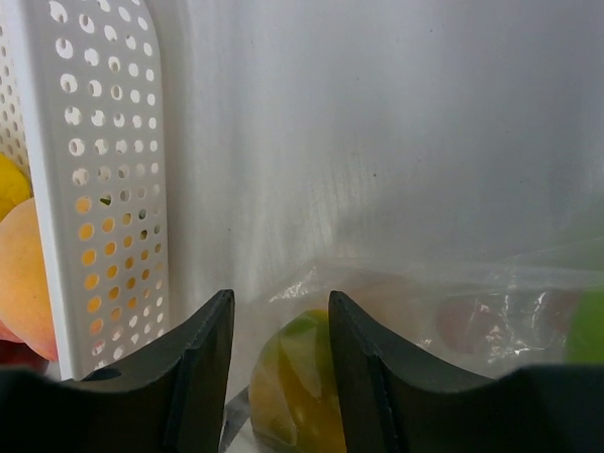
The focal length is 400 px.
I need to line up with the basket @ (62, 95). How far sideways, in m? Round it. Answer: left 0.08 m
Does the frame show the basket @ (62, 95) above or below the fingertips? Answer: above
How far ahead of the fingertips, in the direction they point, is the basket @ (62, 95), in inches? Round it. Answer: about 2 in
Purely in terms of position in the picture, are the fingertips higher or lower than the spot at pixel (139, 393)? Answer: higher
